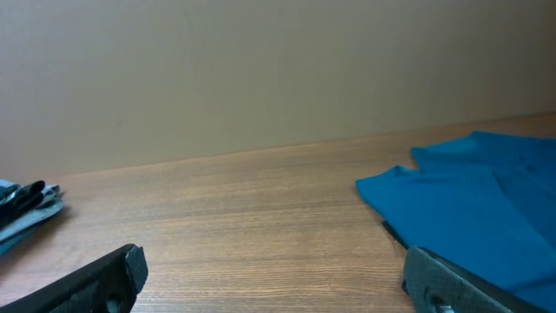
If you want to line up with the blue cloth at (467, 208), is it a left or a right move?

Right

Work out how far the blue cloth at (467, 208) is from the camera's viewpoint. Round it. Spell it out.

Thirty-five centimetres

